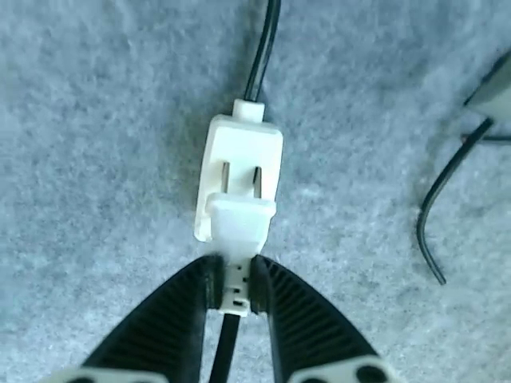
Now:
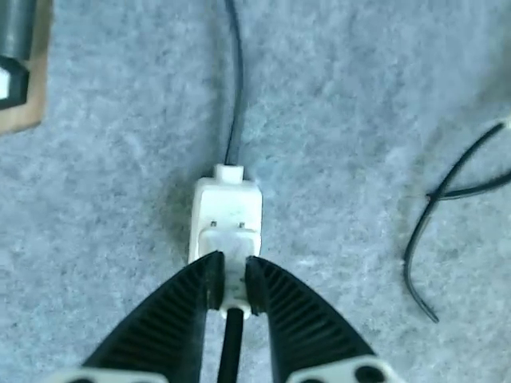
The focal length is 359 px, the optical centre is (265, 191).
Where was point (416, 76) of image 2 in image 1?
out of view
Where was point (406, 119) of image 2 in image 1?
[461, 33]
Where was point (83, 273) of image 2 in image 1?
[55, 164]
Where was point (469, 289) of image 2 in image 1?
[487, 254]
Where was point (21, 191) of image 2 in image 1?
out of view
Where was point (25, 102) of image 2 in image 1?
out of view
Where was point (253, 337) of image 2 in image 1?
hidden
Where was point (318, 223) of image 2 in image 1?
[330, 150]
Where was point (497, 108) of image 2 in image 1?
out of view
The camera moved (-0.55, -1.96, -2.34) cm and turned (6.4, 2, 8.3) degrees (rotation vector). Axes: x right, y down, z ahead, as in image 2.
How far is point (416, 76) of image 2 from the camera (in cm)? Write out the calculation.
Match in image 1: out of view, so can't triangulate
Depth: about 16.6 cm
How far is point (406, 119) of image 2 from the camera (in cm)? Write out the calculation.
Match in image 1: (461, 33)
Lens distortion: small
Without the rotation = (461, 33) rotated by (-6.4, -2, -8.3) degrees = (416, 57)
Shift in y = 57 - 119 = -62 px
Pixels from centre = 57 - 191 = -134 px
Depth = (focal length * move down - pixels from centre * move ahead) / shift = (359 * (-1.96) - (-134) * (-2.34)) / (-62) = (-703.64 - 313.56) / (-62) = -1017.2 / (-62) = 16.4 cm
